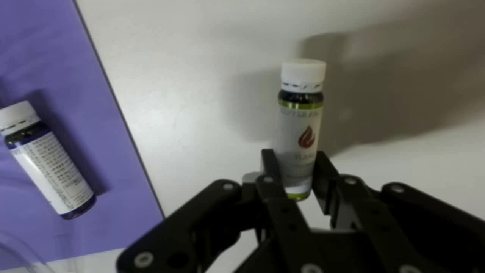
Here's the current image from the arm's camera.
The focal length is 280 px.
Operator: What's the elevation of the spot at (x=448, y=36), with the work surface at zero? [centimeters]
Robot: 0.0
